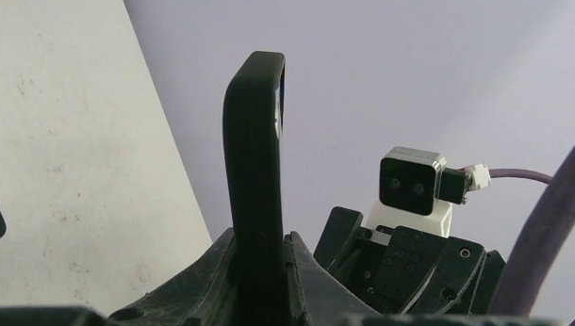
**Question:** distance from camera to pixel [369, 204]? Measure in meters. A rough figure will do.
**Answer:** ~0.77 meters.

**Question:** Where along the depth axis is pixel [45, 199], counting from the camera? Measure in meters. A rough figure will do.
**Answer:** ~0.40 meters.

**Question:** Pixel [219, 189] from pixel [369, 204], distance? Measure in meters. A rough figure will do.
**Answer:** ~0.29 meters.

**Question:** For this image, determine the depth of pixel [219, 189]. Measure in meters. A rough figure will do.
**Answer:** ~0.80 meters.

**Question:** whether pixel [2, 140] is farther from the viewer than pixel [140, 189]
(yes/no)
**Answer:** No.

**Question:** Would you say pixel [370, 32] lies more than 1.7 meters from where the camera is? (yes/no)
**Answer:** No.

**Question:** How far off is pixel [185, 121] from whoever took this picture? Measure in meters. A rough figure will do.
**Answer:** ~0.80 meters.

